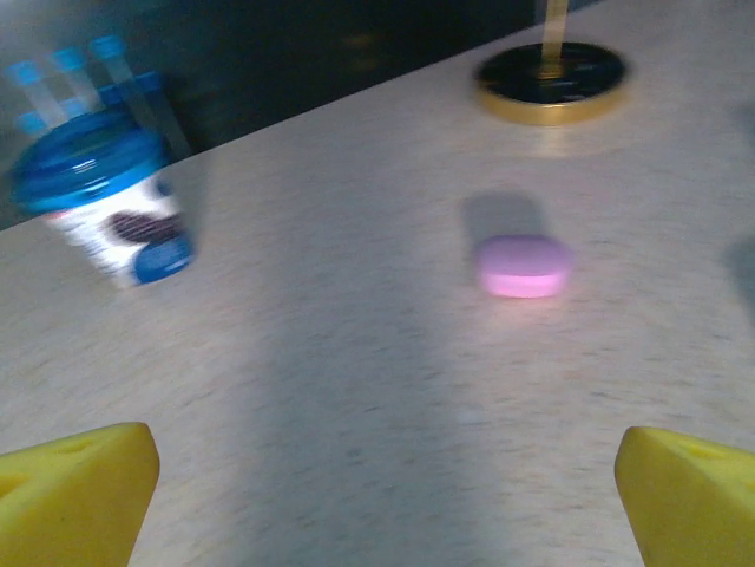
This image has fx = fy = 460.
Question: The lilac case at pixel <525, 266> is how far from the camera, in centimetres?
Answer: Approximately 28.6 centimetres.

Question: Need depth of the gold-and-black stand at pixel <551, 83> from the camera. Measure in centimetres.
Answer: Depth: 45.4 centimetres.

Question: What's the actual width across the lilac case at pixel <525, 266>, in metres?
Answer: 0.057 metres wide.

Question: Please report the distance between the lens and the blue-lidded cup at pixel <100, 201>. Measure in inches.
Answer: Its depth is about 11.9 inches.

